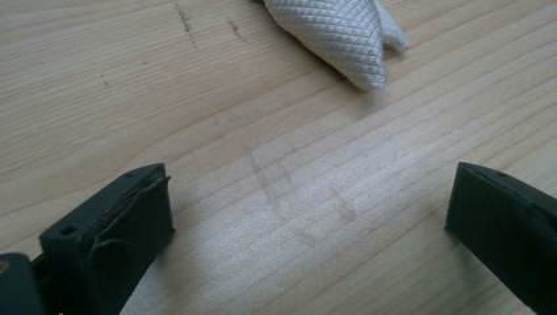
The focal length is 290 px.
Question: What's the as-the-crow-flies distance from the surface at (537, 47) to the surface at (178, 274)?
A. 0.182 m B. 0.308 m
Answer: A. 0.182 m

Question: Please verify whether the lens is less than 0.16 m from the surface at (178, 274).
A. No B. Yes
Answer: B. Yes

Question: Depth to the surface at (463, 176), please.
A. 0.079 m B. 0.112 m C. 0.228 m D. 0.160 m
Answer: A. 0.079 m

Question: Estimate the distance between the camera and the surface at (537, 47).
A. 0.133 m B. 0.212 m
Answer: A. 0.133 m

